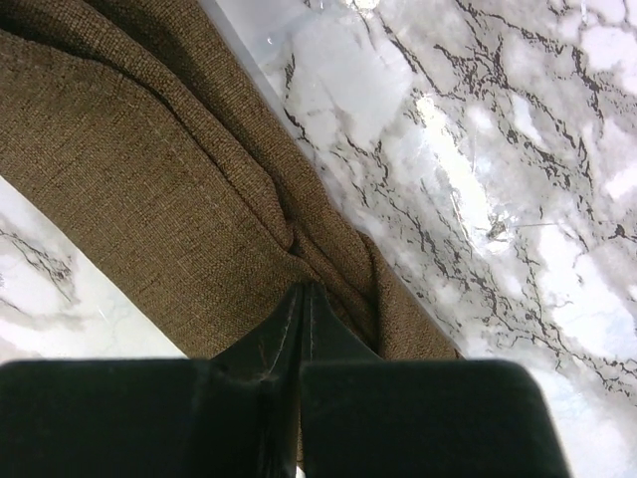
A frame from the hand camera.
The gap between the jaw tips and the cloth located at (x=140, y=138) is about 7.7 centimetres.
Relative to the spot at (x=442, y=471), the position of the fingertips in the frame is higher.
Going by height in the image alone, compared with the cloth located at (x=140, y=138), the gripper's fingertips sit lower.
